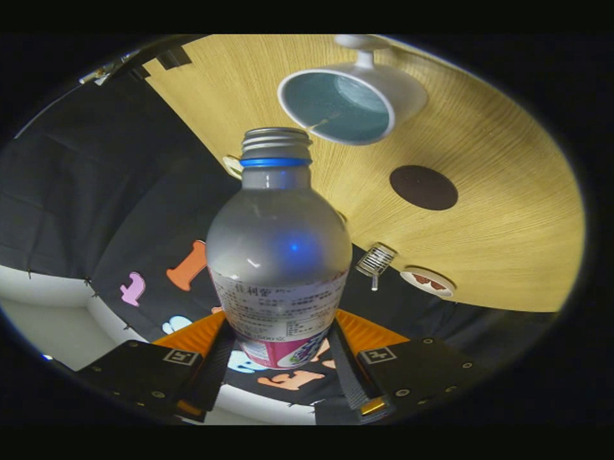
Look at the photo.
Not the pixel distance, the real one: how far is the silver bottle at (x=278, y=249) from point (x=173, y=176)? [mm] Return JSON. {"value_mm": 746}
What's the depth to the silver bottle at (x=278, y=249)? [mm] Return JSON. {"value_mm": 72}
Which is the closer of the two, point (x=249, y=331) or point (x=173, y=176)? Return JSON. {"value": "point (x=249, y=331)"}
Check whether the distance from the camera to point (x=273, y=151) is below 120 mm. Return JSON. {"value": true}
